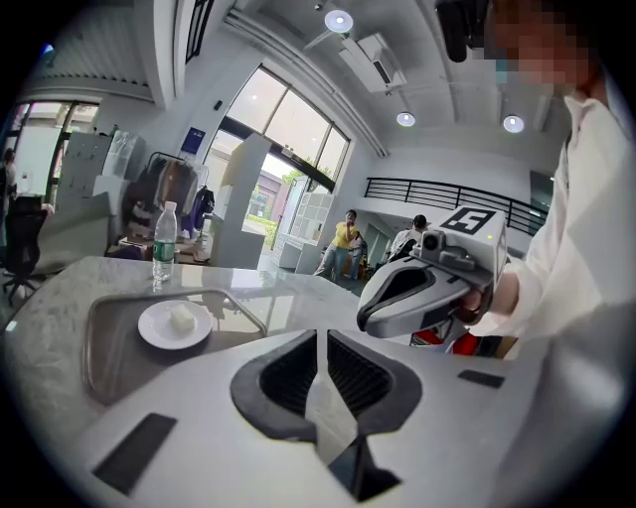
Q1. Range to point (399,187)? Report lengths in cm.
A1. About 440.2 cm

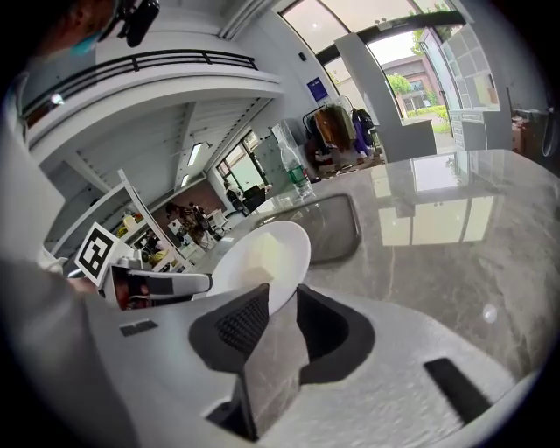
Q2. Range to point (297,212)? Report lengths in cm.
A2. About 42.7 cm

